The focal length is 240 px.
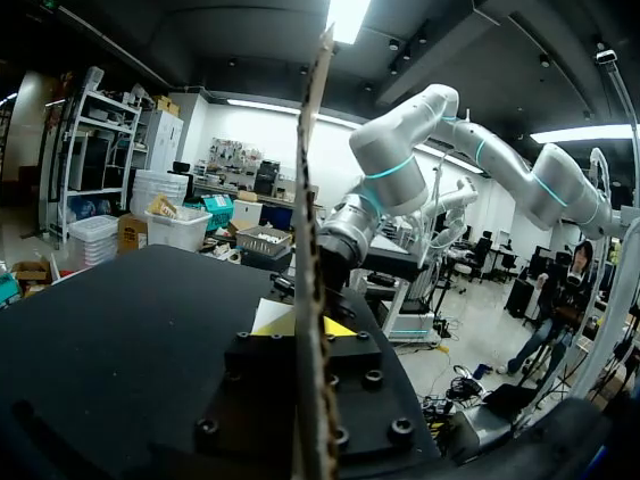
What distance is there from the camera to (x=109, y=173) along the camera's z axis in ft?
7.728

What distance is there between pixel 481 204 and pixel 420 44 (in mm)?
4885

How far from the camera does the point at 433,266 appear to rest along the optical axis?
1.893m

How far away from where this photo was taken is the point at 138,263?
1.563 feet

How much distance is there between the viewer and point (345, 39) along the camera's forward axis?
1.633m

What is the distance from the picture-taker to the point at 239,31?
2547 mm

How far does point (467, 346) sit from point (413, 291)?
0.926m

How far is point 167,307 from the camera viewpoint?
0.363 m

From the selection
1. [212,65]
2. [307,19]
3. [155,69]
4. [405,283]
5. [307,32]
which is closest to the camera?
[405,283]

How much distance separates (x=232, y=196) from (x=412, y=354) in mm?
3917

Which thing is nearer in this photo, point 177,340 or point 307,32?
point 177,340

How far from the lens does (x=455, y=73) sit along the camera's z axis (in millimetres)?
2569

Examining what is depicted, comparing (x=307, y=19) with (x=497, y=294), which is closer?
(x=307, y=19)

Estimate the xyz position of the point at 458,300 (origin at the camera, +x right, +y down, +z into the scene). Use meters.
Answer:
(2.169, 0.970, 3.219)

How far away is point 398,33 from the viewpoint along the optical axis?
2.091 meters

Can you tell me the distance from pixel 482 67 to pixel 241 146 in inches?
185.79

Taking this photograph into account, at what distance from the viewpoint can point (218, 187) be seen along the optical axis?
13.919ft

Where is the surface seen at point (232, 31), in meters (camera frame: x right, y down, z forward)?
(-1.338, -3.299, 2.528)

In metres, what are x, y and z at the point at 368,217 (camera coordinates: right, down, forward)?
(0.090, -0.040, 0.432)

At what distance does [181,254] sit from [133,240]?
135.3cm

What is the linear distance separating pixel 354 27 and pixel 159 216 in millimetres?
2062

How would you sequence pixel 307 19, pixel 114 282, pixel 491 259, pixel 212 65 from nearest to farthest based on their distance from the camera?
pixel 114 282, pixel 307 19, pixel 212 65, pixel 491 259

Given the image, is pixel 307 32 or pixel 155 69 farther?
pixel 155 69
